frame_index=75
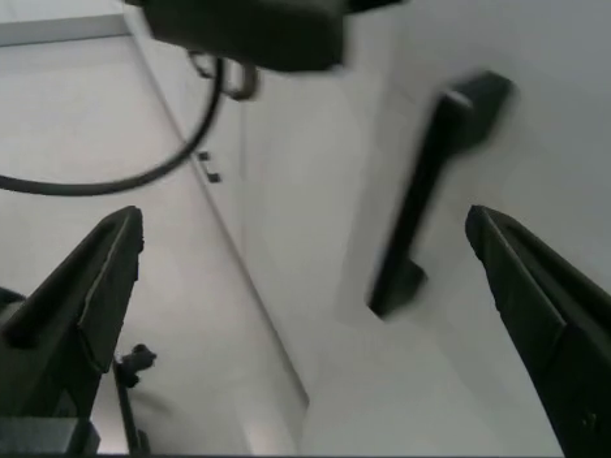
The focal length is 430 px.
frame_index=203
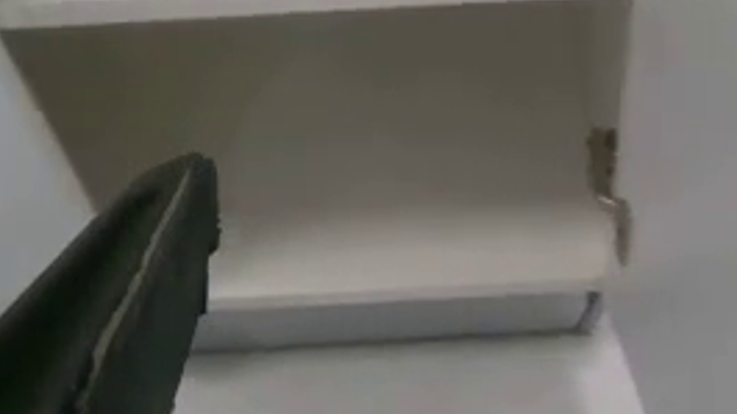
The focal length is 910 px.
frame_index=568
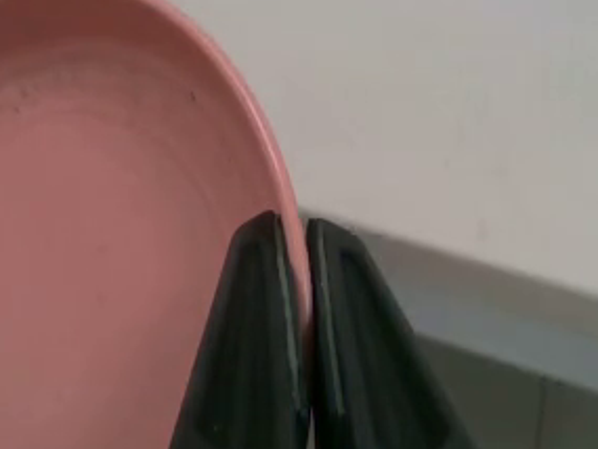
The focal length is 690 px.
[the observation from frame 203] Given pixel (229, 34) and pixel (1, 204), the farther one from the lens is pixel (229, 34).
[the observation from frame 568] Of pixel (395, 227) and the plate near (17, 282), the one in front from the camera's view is the plate near (17, 282).
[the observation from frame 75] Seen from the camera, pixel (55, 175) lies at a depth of 112 centimeters.
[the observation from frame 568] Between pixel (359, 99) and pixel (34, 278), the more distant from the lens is pixel (359, 99).
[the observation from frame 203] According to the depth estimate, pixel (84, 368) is 9 centimeters from the camera.
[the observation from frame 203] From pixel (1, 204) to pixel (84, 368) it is 62 centimeters.
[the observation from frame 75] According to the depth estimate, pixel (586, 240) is 20 centimeters from the camera.
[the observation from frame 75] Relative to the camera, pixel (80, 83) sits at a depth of 151 centimeters.
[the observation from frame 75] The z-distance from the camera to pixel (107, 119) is 135 centimeters.
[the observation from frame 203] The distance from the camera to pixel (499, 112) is 80 centimeters.
